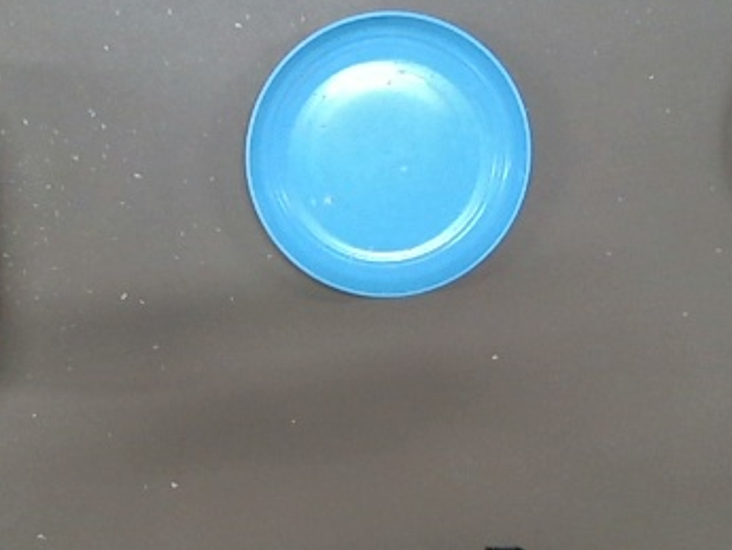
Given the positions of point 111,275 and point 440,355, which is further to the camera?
point 440,355

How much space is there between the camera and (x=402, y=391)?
637mm

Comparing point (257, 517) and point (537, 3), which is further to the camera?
point (257, 517)

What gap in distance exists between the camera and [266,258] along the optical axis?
605 mm

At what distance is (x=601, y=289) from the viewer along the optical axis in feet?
2.087

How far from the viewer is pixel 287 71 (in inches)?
22.07

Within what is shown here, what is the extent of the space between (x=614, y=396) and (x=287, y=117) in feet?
1.080

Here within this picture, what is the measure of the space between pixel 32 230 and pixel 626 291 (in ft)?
1.462

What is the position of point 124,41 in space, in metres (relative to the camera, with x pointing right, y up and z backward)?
(-0.171, 0.165, -0.563)

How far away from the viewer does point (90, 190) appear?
58.2 cm

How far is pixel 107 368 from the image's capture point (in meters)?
0.610

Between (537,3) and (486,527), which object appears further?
(486,527)

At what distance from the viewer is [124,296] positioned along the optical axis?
60.0cm

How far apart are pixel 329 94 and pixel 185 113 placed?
10.4cm

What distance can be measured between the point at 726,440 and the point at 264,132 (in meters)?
0.433

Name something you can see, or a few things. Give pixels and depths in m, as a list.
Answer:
- blue plate (389,153): 0.592 m

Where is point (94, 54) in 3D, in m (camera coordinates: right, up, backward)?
(-0.192, 0.156, -0.562)

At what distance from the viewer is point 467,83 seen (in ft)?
1.908
